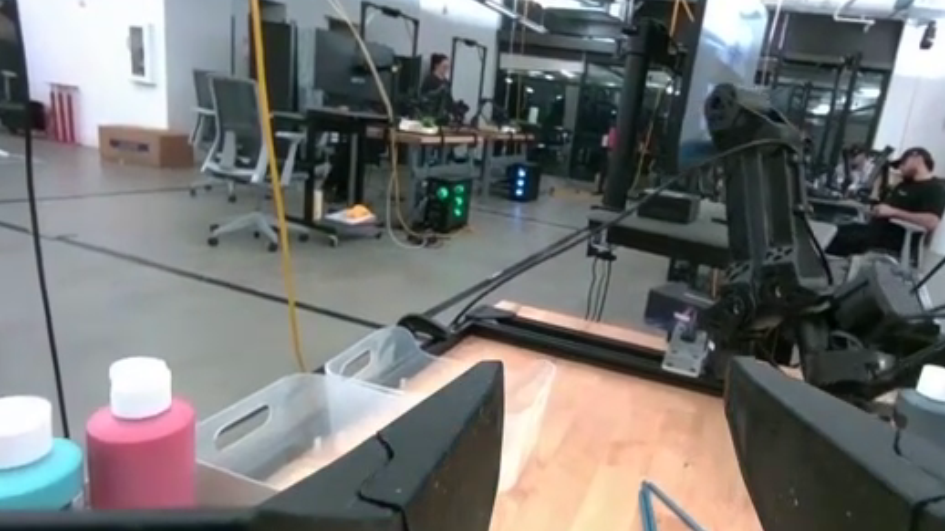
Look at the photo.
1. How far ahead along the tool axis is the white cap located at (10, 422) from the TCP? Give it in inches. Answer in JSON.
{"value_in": 5.0}
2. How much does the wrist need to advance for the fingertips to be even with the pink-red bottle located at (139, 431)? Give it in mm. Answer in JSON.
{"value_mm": 165}
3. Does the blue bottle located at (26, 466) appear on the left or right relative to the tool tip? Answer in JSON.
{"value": "left"}
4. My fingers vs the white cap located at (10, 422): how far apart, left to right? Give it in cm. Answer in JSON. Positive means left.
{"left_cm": 25.4}
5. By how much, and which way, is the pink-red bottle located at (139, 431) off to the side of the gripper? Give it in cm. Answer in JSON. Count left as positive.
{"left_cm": 23.1}
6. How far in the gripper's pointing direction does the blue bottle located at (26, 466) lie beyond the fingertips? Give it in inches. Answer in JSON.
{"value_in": 4.8}
